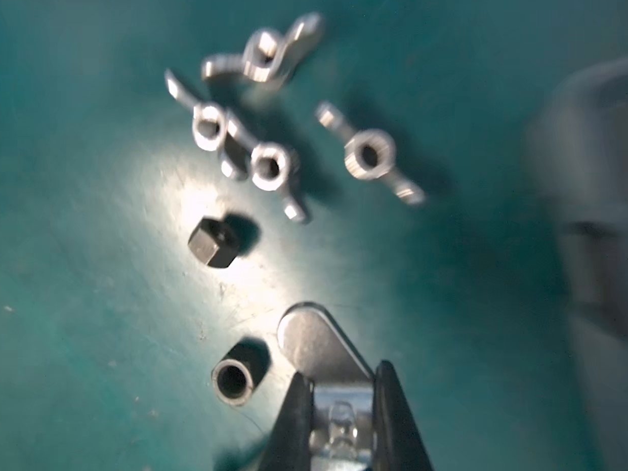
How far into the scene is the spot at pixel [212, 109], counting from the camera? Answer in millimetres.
150 mm

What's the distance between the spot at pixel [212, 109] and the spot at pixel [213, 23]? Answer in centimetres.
4.3 cm

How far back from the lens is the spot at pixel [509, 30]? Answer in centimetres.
12.9 cm

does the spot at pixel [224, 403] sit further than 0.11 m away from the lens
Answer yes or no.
yes

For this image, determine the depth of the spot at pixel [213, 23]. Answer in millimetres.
157 mm

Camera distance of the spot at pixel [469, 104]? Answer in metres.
0.136 m

